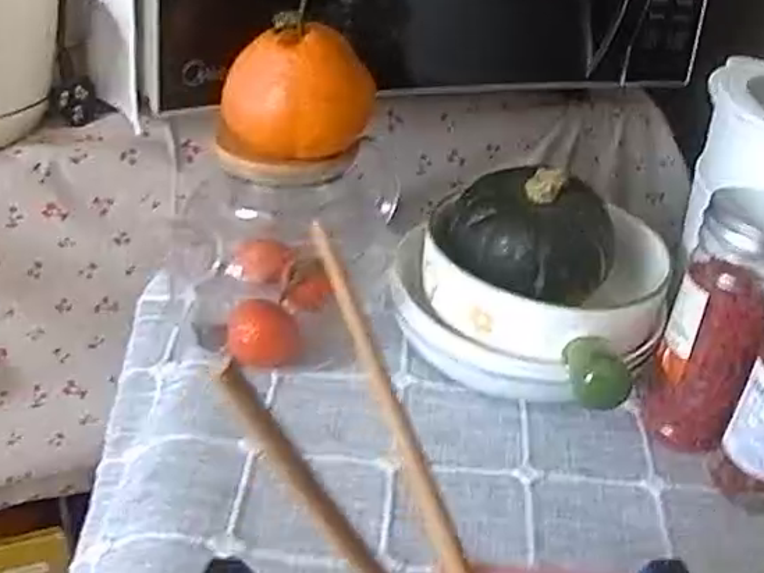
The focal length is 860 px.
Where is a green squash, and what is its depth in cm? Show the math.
Position in the image: (530, 228)
Endpoints: (446, 205), (612, 252)
Span in pixels = √((612 - 446)² + (252 - 205)²) = 173 px
Real span ≈ 10.1 cm
Distance = focal length · real span / span in pixels = 860 · 10.1 / 173 = 50.2 cm
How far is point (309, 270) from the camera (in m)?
0.530
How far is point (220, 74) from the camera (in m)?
0.500
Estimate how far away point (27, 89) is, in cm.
51.2
